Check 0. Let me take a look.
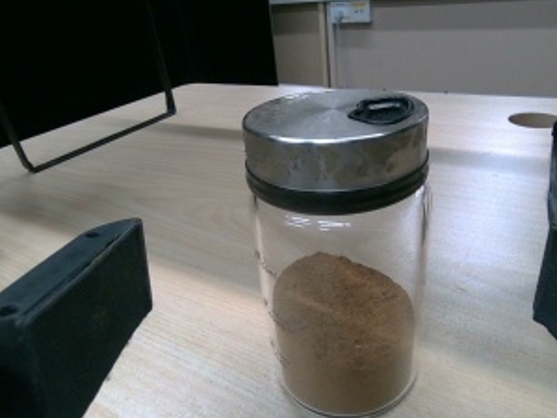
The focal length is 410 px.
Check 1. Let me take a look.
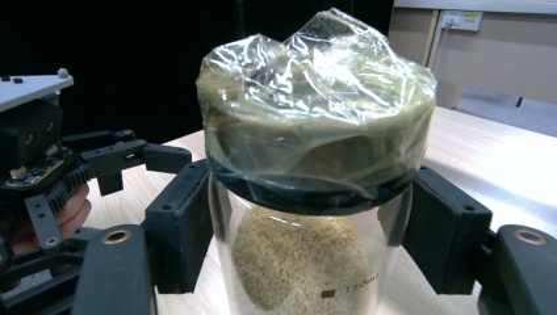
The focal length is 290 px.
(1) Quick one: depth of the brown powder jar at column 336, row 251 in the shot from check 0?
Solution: Close to 0.11m.
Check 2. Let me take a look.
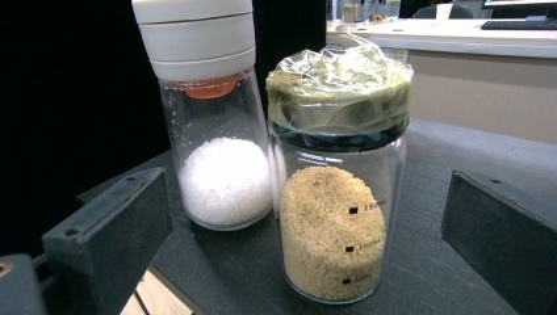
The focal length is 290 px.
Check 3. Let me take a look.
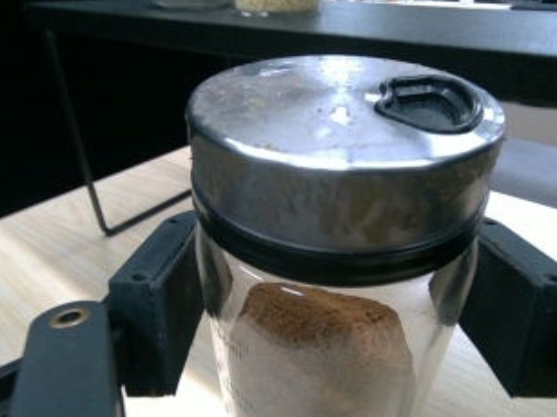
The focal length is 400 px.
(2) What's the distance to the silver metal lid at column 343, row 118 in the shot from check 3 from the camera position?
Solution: Close to 0.05m.
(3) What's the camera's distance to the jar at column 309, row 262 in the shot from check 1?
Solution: That's 0.06m.
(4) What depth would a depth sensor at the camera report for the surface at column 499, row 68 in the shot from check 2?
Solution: That's 1.20m.
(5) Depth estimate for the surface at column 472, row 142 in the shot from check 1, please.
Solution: Looks like 0.42m.
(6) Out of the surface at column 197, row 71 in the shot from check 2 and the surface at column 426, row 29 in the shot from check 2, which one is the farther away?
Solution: My answer is the surface at column 426, row 29 in the shot from check 2.
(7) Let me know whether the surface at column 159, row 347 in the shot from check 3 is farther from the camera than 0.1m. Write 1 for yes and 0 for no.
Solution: 0
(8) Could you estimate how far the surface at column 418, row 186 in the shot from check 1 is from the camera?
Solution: It's about 0.08m away.
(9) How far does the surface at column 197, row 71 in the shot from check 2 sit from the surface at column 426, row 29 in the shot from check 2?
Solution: approx 1.64m
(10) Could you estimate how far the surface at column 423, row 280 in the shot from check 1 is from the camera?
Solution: The depth is 0.23m.
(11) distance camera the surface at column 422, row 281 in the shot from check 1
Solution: Maybe 0.23m.
